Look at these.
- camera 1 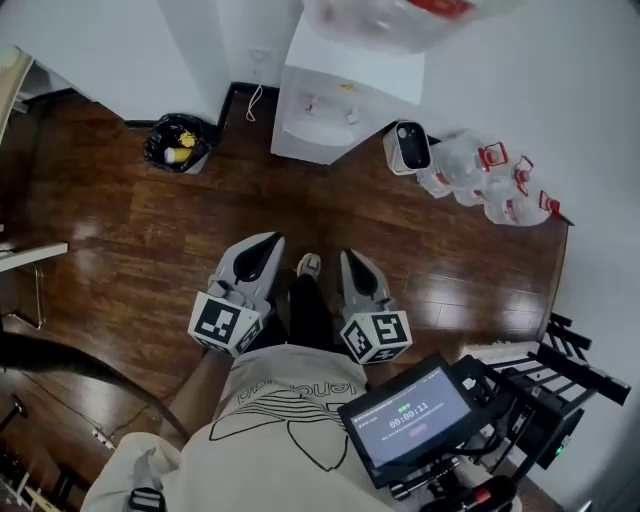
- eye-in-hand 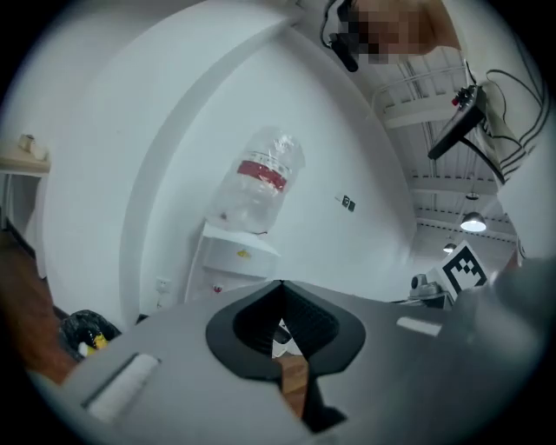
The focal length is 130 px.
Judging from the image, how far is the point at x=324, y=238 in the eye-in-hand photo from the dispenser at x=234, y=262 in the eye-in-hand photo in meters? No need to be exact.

0.84 m

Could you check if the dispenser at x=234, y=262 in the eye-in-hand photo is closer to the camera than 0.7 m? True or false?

true

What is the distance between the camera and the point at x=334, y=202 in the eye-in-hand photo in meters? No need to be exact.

1.07 m

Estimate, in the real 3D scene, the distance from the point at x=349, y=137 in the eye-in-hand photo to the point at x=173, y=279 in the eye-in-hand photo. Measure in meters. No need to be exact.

1.78 m

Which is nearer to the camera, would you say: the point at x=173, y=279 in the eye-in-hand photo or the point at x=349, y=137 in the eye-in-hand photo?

the point at x=173, y=279 in the eye-in-hand photo

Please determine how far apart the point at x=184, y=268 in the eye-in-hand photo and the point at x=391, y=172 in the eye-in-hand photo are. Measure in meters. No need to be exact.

2.70 m

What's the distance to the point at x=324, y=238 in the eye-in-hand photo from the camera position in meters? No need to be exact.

1.06 m

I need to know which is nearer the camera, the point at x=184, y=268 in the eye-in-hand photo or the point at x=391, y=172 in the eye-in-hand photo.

the point at x=184, y=268 in the eye-in-hand photo

